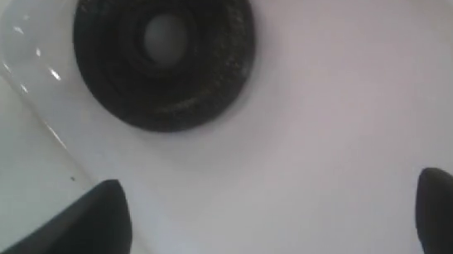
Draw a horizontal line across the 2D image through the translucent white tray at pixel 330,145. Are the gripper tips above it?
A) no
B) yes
A
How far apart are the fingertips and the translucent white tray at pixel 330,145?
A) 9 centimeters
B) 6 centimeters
A
